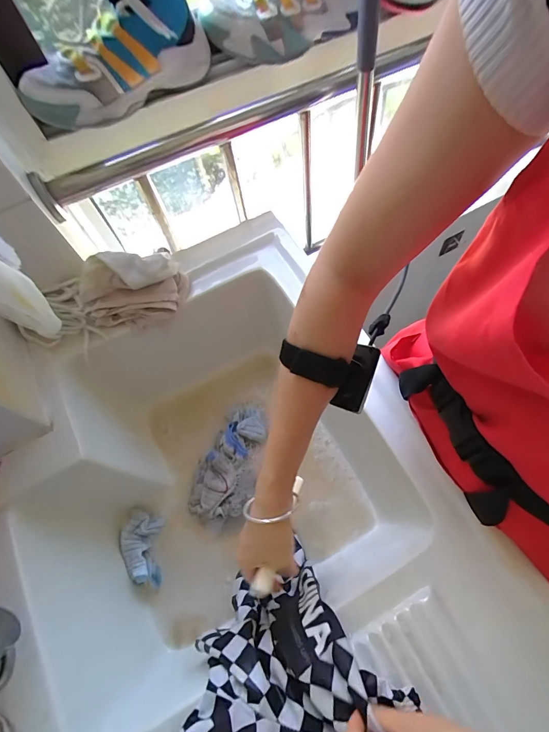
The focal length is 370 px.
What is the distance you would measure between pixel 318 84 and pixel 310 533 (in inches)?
26.53

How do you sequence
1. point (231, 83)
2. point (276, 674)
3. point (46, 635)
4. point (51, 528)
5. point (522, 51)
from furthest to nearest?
point (231, 83)
point (51, 528)
point (46, 635)
point (276, 674)
point (522, 51)

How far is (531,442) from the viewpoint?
24.3 cm

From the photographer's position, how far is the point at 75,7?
1.510 ft

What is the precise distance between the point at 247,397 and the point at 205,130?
404 millimetres

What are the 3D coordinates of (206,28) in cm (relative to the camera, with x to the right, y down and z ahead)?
(-8.1, -42.1, 50.8)

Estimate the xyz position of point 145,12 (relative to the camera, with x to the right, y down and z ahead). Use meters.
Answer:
(-0.131, -0.367, 0.430)

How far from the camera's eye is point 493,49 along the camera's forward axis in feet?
0.57

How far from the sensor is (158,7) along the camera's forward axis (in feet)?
1.55

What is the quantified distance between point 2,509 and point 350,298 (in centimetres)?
44.9

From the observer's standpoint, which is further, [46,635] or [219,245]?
[219,245]

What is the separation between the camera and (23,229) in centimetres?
46.1

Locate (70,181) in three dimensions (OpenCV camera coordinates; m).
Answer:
(-0.252, -0.226, 0.505)

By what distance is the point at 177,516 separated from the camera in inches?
23.37

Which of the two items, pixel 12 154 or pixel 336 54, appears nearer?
pixel 12 154

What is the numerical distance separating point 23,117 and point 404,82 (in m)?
0.61

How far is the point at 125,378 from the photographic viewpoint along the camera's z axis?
0.60m

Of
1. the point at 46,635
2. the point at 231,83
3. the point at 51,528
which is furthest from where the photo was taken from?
the point at 231,83

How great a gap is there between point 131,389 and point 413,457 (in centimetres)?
44.2

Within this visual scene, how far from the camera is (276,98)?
1.820ft

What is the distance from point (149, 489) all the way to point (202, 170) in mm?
563

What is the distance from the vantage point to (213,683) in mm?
347
